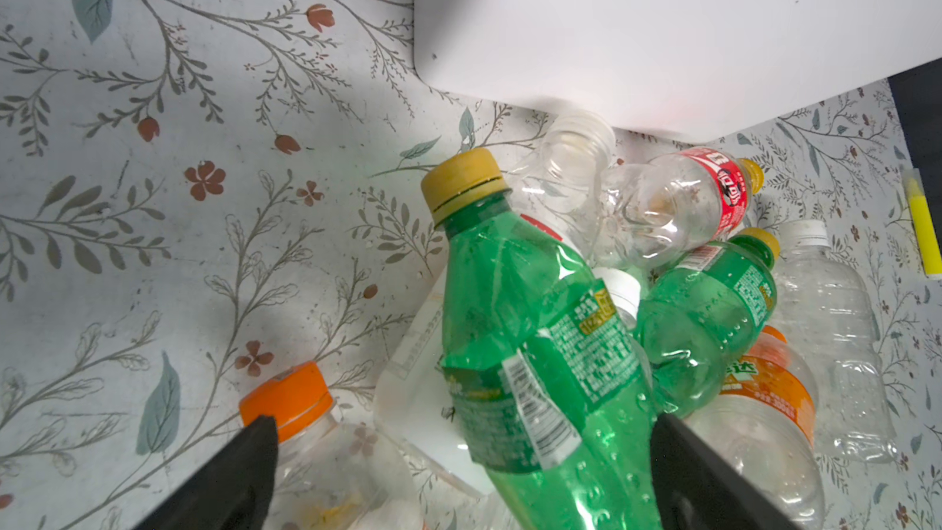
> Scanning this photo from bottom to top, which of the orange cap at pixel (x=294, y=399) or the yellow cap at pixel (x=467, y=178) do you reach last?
The yellow cap.
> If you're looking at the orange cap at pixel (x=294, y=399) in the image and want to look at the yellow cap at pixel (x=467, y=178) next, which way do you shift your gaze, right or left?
Right.
